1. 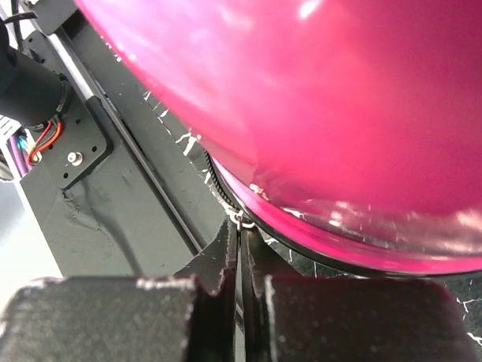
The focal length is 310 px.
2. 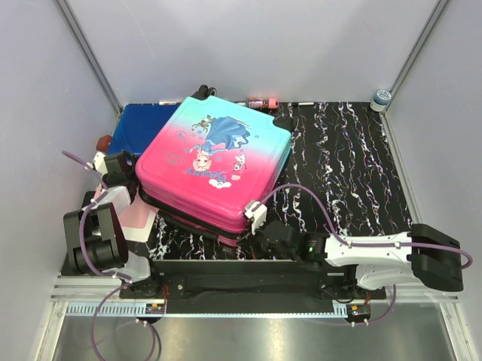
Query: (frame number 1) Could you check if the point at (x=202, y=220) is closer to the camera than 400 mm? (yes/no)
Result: Yes.
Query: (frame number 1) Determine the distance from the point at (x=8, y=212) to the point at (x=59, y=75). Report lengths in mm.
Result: About 156 mm.
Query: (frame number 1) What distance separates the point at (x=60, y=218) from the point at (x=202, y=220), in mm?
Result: About 147 mm.
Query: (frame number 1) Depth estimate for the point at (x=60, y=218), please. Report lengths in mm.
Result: About 303 mm.
